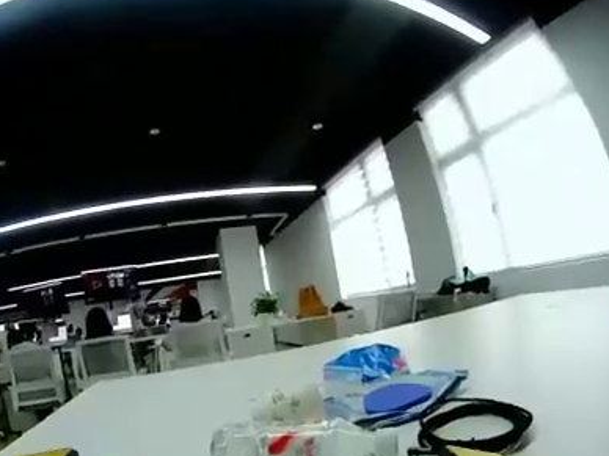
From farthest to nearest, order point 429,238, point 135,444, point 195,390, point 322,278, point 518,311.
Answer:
point 322,278 > point 429,238 > point 518,311 > point 195,390 > point 135,444

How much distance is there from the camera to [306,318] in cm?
348.1

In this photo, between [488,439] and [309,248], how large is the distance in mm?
5543

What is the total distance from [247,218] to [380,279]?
265.7 cm

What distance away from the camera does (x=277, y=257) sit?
5.99m

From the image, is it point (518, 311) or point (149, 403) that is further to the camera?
point (518, 311)

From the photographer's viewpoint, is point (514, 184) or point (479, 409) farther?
point (514, 184)

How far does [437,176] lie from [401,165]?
1.936ft

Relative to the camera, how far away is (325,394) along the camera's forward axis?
538 mm

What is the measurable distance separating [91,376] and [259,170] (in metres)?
3.51

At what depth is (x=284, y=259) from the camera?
5.97 meters

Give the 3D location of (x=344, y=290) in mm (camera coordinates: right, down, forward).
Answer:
(611, 935, 4943)

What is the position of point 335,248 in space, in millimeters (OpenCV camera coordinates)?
(483, 317, 5256)

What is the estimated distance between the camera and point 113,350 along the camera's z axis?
2193 millimetres

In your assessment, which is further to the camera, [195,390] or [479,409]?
[195,390]

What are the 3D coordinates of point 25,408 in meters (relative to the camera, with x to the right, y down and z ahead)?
(-2.507, 1.488, 1.852)

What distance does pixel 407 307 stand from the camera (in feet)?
9.78

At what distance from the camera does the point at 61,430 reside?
393 mm

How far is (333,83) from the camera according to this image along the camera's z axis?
3.36 meters

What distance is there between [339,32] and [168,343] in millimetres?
3275

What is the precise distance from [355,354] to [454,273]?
2.79m

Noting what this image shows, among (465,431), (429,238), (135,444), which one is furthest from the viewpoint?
(429,238)

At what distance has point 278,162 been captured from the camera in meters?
4.65
